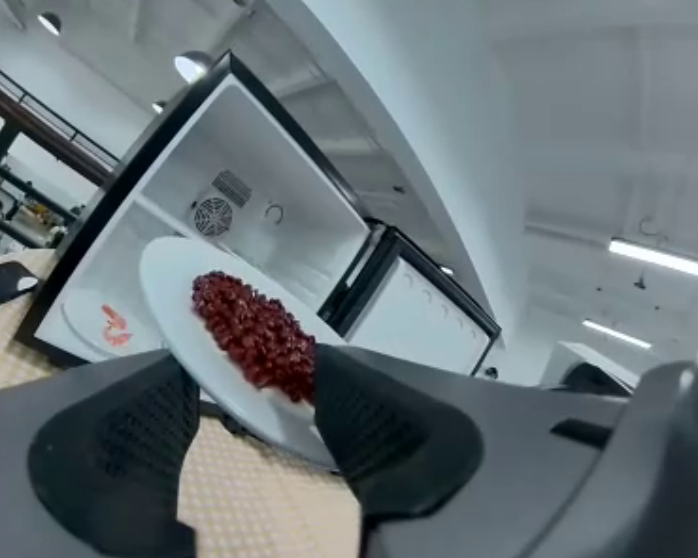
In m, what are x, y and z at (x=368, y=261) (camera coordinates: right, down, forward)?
(0.036, -0.032, 0.535)

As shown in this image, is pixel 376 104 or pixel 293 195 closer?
pixel 293 195

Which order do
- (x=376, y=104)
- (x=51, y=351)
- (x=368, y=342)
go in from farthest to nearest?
(x=376, y=104), (x=368, y=342), (x=51, y=351)

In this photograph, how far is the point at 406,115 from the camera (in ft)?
5.43

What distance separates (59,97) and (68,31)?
1.20m

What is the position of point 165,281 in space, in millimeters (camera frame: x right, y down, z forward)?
(-69, 4, 95)

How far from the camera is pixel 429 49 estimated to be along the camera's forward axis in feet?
5.37

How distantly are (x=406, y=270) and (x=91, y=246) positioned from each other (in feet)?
1.66

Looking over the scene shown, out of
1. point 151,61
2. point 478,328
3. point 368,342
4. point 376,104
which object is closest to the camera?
point 368,342

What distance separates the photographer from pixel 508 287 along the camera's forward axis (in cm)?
437.6

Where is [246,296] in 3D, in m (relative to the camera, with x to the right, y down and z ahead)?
(-0.045, 0.009, 0.124)

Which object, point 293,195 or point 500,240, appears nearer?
point 293,195

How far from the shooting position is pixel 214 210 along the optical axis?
0.51 meters

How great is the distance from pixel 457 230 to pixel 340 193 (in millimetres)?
2355

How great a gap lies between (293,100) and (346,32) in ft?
9.52

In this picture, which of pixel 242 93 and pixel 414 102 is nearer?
pixel 242 93

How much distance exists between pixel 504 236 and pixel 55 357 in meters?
4.06

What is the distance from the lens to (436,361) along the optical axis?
64.3 cm

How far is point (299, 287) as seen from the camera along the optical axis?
1.876ft

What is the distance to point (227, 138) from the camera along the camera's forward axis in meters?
0.44

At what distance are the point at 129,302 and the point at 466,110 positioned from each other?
2627mm

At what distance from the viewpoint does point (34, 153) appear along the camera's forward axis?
2.21 m

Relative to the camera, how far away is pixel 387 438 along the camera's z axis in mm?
77
